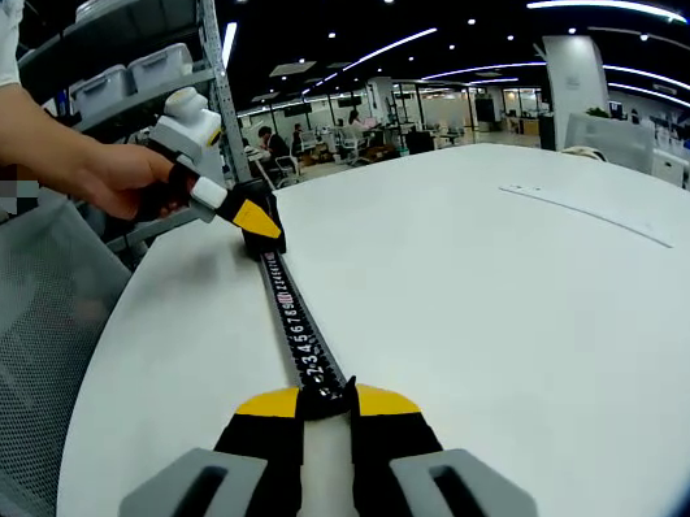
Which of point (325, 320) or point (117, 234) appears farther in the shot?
point (117, 234)

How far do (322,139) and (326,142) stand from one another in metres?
0.13

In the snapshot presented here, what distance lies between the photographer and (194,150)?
24.6 cm

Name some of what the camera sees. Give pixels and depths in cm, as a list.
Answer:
- blade (295, 321): 17.4 cm
- case (261, 242): 28.5 cm

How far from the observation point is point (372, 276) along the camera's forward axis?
0.23 meters

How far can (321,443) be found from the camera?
106 millimetres

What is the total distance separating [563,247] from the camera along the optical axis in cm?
20.4

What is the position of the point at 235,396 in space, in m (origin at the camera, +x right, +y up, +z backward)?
(-0.062, -0.081, -0.136)

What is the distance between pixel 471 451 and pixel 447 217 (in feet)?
0.89

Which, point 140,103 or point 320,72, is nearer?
point 140,103

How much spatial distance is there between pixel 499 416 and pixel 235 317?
19.7 cm

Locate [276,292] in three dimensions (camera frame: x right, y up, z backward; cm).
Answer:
(-5.4, -2.7, -20.9)

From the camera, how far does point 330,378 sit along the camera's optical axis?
120mm

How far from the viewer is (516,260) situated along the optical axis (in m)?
0.21

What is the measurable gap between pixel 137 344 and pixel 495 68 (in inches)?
289.42

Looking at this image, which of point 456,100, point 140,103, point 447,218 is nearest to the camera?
point 447,218

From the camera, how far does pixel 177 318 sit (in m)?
0.22

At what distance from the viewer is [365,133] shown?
4.71 m
